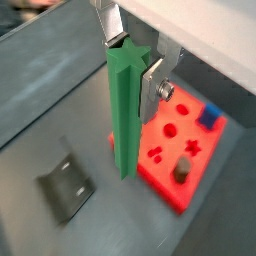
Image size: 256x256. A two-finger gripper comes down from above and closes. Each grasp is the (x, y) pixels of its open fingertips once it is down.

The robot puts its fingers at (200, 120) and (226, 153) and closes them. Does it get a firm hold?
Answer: No

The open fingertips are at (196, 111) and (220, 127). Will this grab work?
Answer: Yes

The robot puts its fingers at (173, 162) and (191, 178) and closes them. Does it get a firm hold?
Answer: Yes

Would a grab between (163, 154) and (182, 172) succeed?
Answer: No

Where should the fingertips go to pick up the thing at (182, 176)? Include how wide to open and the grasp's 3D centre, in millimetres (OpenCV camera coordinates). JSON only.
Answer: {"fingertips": [[171, 162], [191, 180]], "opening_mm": 52, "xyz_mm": [128, 75, 354]}

